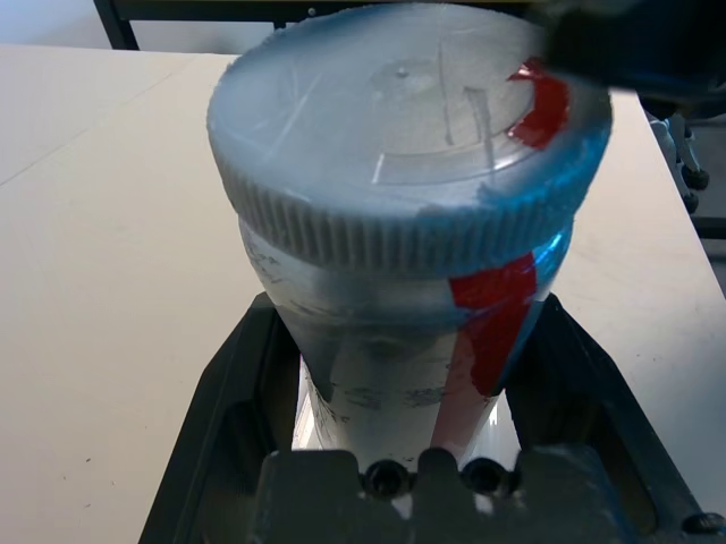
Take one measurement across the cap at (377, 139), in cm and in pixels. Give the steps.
True span ≈ 5.3 cm
Opposite edges: (210, 139), (607, 139)
Span in the image = 607 - 210 = 397 px
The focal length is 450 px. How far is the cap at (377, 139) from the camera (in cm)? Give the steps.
Depth = focal length * true span / span in the image = 450 * 5.3 / 397 = 6.0 cm
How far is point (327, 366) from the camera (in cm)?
8.5
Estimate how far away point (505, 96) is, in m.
0.06
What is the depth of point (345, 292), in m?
0.06
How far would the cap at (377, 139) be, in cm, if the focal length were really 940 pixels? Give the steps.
Depth = focal length * true span / span in the image = 940 * 5.3 / 397 = 12.5 cm
